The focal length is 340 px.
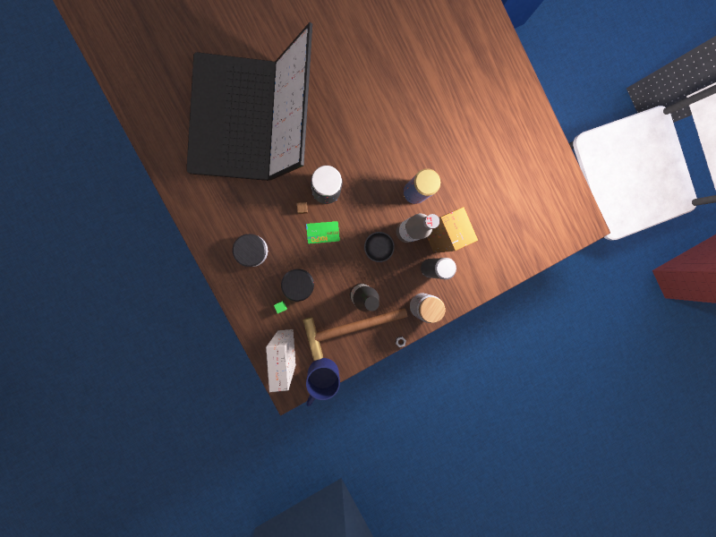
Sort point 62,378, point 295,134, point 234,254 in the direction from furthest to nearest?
point 62,378 → point 234,254 → point 295,134

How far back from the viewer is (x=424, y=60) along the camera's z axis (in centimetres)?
95.5

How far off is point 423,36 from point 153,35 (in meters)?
0.713

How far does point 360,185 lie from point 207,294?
1069 millimetres

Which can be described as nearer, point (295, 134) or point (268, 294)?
point (295, 134)

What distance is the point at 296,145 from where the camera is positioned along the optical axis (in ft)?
2.532

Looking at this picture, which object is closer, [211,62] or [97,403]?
[211,62]

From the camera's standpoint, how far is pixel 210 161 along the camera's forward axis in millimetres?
892

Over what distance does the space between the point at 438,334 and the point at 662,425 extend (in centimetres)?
136.3

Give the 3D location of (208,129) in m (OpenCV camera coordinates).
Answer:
(-0.385, -0.360, 0.891)

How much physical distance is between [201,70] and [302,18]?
0.985 ft

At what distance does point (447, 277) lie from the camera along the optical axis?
32.66 inches

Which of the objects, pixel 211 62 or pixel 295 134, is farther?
pixel 211 62

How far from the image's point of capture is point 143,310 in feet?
5.308

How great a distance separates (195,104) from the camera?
887 mm

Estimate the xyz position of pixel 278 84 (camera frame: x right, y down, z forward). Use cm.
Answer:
(-20.1, -46.7, 87.6)

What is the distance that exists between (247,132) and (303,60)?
0.241 metres

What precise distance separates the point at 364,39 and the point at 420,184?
45.3cm

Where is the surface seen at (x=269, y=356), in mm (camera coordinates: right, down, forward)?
(-189, 189, 737)

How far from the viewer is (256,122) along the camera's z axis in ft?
2.956

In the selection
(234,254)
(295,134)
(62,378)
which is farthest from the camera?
(62,378)

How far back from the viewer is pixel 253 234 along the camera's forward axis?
0.884 metres

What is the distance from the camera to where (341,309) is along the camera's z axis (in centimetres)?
94.0
